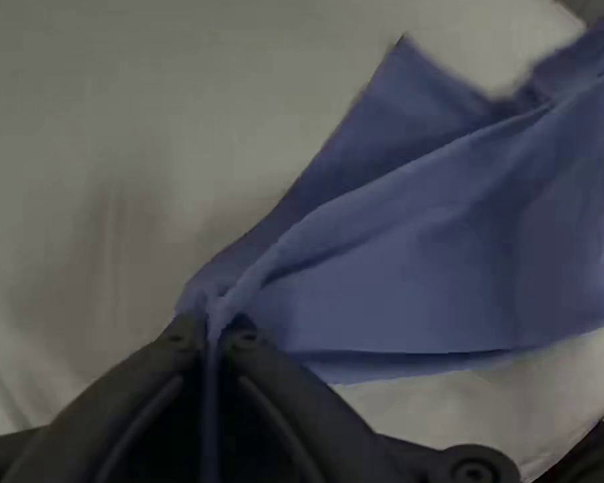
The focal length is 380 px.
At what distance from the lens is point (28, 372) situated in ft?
0.518

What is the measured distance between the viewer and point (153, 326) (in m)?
0.195

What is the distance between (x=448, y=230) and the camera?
0.287 meters

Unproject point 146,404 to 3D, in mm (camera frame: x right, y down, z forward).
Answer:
(-30, 36, 72)

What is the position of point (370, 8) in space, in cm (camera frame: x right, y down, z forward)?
(10.6, -29.9, 43.5)

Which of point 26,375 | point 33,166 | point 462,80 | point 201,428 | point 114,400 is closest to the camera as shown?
point 114,400

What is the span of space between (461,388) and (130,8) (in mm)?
431

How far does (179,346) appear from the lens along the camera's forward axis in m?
0.093

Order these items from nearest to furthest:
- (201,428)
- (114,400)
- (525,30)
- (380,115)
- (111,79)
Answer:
(114,400) → (201,428) → (111,79) → (380,115) → (525,30)

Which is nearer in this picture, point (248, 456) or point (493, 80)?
point (248, 456)

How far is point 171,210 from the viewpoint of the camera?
0.736 ft

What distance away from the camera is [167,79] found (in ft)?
0.871

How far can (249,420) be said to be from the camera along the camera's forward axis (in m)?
0.086

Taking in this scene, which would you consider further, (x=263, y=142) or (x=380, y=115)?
(x=380, y=115)

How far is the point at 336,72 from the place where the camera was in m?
0.338

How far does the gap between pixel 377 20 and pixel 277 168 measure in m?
0.296

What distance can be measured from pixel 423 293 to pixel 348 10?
35.4 cm

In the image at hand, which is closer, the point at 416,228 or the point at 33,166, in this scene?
the point at 33,166

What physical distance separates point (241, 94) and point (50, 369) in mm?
241

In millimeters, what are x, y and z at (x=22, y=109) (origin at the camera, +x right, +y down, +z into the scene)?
(-202, -90, 210)

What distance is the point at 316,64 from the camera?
333 mm

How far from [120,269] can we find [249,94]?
0.175 meters
